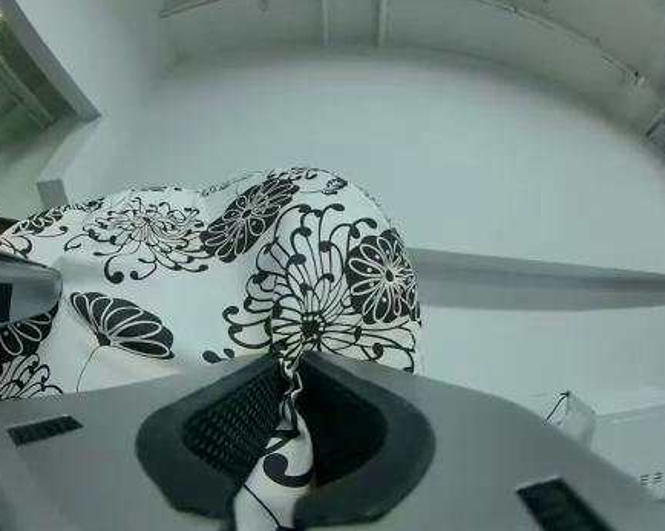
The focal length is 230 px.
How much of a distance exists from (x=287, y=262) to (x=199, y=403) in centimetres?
7.6

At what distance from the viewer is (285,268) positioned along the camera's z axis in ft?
0.384

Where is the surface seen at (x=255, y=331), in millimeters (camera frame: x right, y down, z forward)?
(-39, 35, 115)

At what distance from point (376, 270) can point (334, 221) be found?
3.6 centimetres

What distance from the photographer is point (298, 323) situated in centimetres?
11.1

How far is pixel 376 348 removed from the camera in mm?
124

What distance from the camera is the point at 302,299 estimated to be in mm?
115

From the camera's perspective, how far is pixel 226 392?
0.066m

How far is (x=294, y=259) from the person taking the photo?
119 millimetres

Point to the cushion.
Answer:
[218, 262]

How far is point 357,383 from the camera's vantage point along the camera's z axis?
7.9cm

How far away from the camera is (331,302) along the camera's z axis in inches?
4.72

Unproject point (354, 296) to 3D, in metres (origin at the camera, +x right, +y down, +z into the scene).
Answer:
(0.012, 0.016, 0.125)
